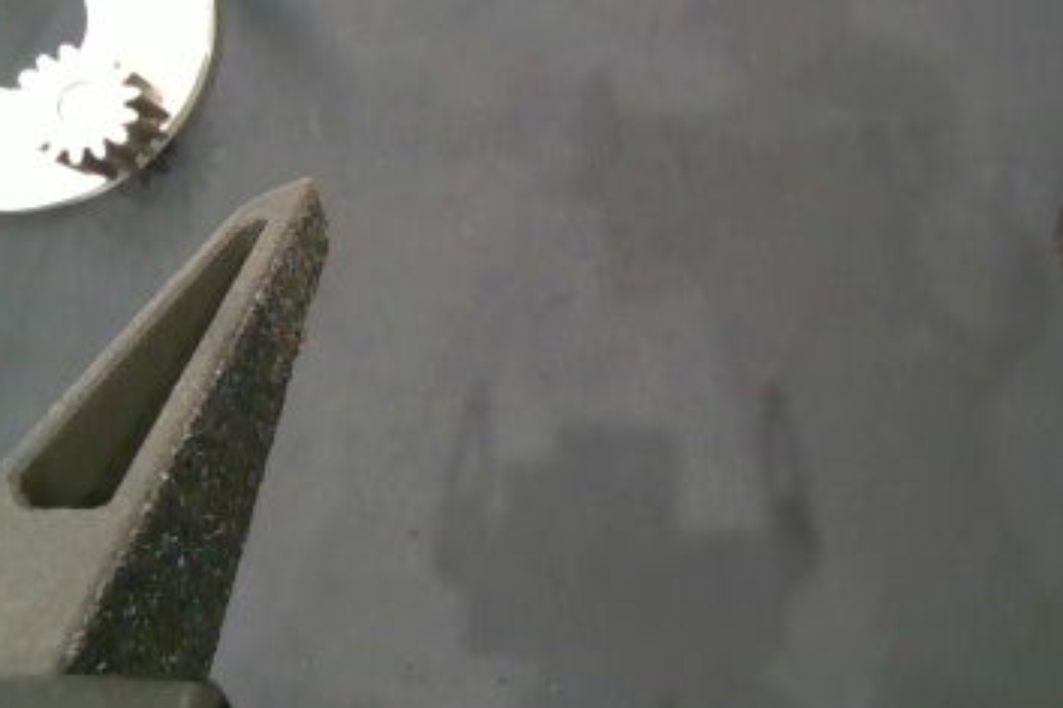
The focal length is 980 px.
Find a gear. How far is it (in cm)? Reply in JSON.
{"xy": [100, 134], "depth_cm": 33.3}
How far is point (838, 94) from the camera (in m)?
0.360
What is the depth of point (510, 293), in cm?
35.0
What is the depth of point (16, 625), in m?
0.069
